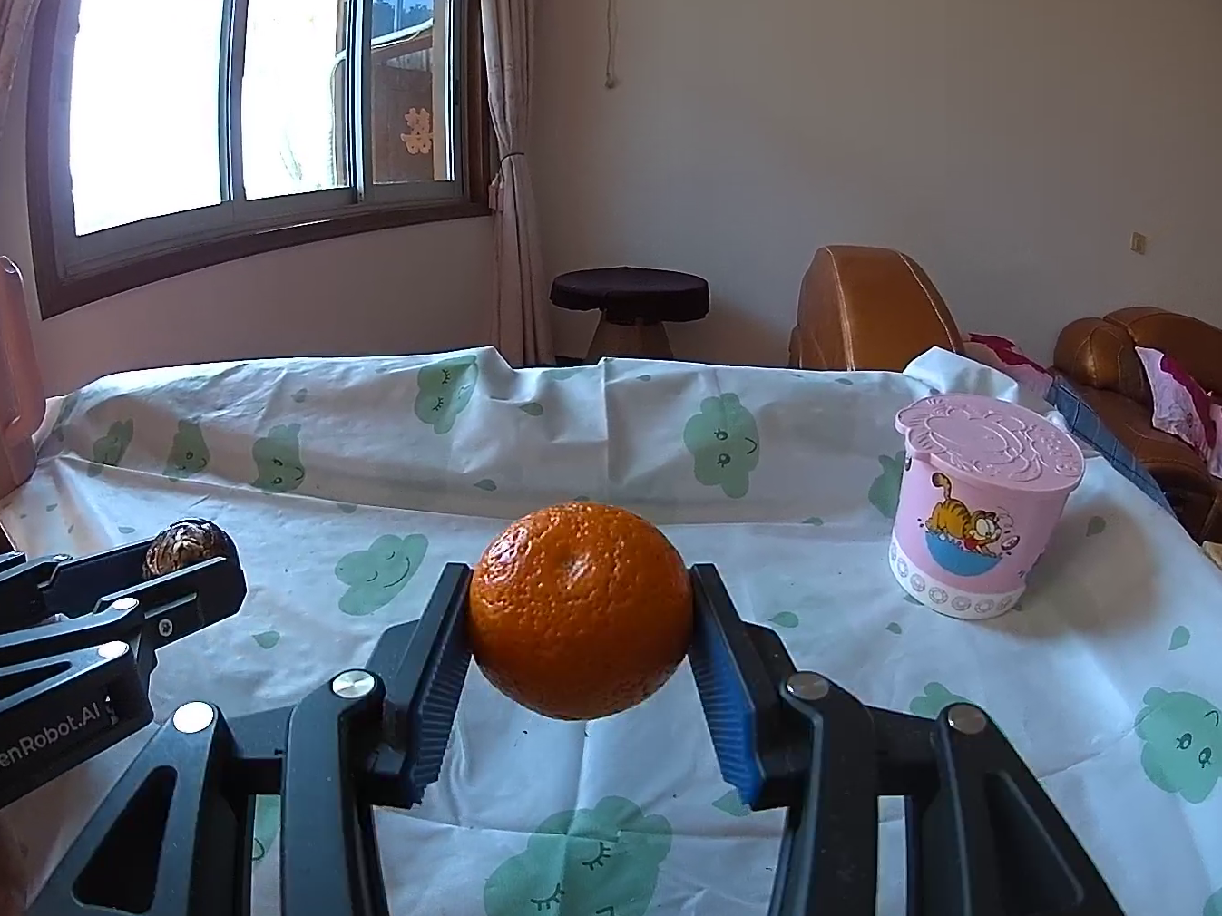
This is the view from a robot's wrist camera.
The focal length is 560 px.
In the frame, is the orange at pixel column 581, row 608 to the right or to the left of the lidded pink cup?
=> Left
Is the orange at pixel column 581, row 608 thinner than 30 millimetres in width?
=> No
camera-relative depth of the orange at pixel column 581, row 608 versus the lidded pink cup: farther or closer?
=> Closer
